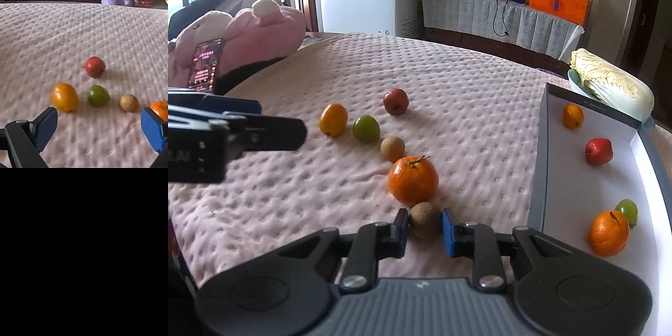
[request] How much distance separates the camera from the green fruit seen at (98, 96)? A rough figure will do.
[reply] About 0.26 metres
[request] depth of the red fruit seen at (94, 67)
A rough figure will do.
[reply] About 0.31 metres
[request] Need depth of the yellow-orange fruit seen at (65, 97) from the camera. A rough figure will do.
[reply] About 0.25 metres
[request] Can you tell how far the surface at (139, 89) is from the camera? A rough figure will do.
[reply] About 0.30 metres
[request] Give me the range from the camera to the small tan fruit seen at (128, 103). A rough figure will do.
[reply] About 0.26 metres
